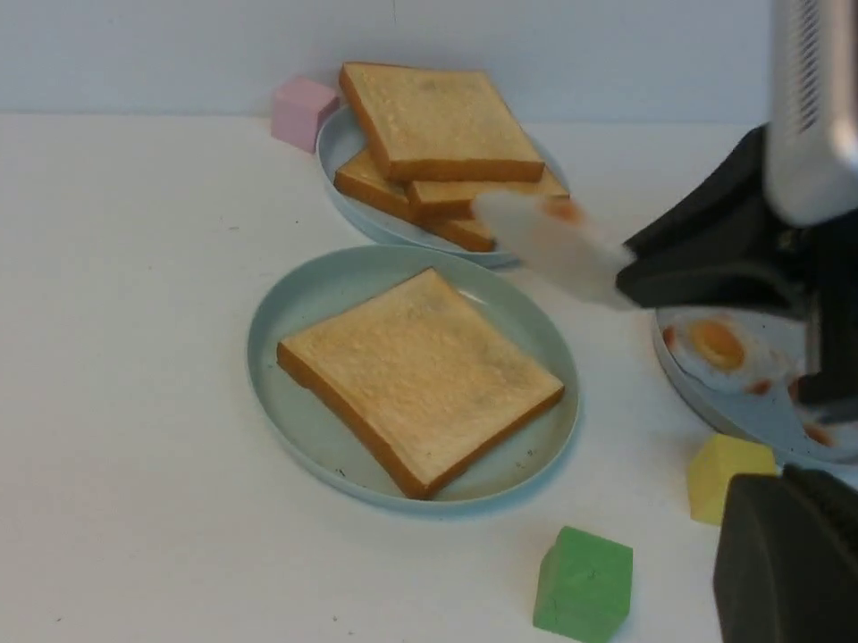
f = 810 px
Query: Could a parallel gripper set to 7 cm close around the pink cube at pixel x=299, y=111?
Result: yep
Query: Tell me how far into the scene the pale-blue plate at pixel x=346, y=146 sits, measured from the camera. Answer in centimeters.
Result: About 57.4 cm from the camera.
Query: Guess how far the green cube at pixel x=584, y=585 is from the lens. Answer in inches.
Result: The camera is 13.8 in from the green cube at pixel x=584, y=585.
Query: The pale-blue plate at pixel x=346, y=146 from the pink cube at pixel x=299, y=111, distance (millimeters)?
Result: That's roughly 40 mm.
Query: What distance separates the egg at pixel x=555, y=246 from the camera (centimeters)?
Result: 33.5 cm from the camera.
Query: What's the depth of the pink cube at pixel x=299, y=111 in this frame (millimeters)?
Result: It's roughly 557 mm from the lens.
